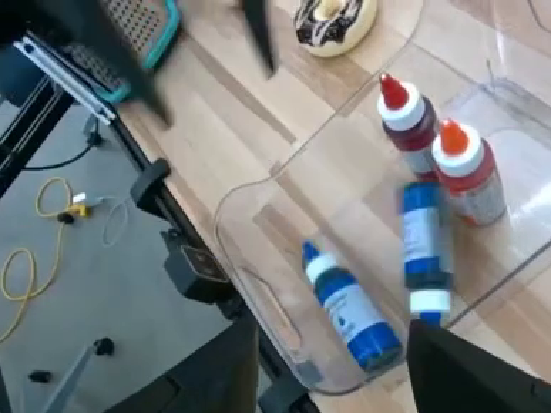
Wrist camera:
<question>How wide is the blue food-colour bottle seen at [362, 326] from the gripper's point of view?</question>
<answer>33 mm</answer>
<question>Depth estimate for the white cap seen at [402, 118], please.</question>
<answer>290 mm</answer>
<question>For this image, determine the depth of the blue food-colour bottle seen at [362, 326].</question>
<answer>334 mm</answer>
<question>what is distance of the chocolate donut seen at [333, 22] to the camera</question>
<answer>434 mm</answer>
